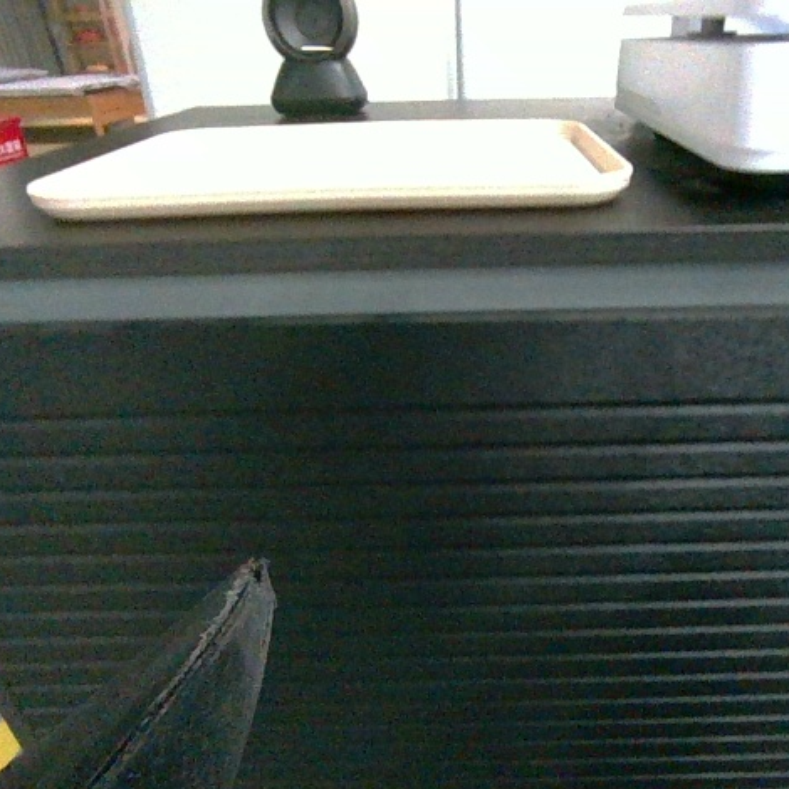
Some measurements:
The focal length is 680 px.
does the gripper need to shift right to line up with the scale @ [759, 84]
Yep
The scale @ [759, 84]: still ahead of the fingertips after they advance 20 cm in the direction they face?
Yep
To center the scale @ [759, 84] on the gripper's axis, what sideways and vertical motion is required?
Right: 11.8 cm, then up: 4.6 cm
